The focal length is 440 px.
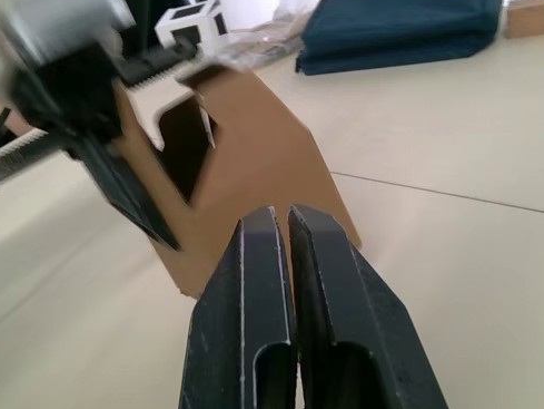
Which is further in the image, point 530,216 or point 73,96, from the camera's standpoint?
point 530,216

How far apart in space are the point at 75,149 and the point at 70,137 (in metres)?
0.010

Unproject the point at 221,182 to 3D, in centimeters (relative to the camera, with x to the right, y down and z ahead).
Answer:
(-2.1, -0.9, 17.8)

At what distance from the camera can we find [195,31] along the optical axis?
79.6 cm

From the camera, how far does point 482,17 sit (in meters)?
0.451

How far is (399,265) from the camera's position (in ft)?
0.861

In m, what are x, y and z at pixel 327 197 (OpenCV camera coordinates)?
(0.026, -0.003, 0.206)

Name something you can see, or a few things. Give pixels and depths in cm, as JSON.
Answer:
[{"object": "box", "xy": [260, 171], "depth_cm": 18.2}]

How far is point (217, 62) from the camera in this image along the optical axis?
18.9 cm

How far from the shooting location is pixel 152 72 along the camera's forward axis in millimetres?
193

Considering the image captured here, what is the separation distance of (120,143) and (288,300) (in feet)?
0.464

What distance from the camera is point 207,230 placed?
18.1 cm

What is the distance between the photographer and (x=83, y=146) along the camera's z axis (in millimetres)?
188

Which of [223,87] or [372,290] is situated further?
[223,87]

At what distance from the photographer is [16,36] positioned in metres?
0.126

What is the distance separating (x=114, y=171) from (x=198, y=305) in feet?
0.441

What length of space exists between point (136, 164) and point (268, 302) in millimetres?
137

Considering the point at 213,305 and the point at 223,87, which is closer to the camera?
the point at 213,305
